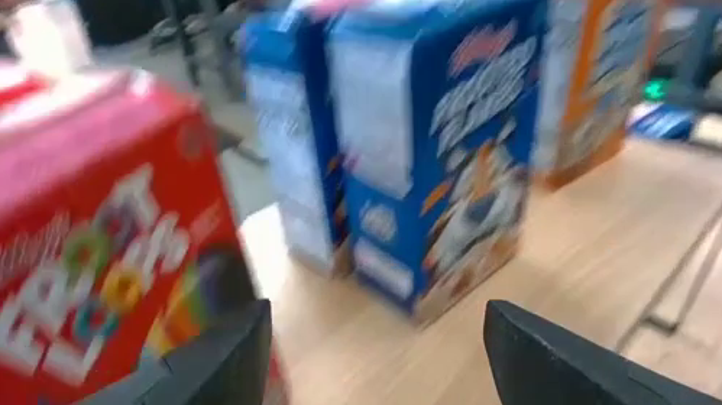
### Which thirds line could the orange box near <606, 7> reach without crossing the centre of the frame: right or left?
right

### To centre the red box near <60, 252> in the photo, should the camera be panned right or left?
left

### For someone looking through this camera's viewfinder, is the red box near <60, 252> on their right or left?
left

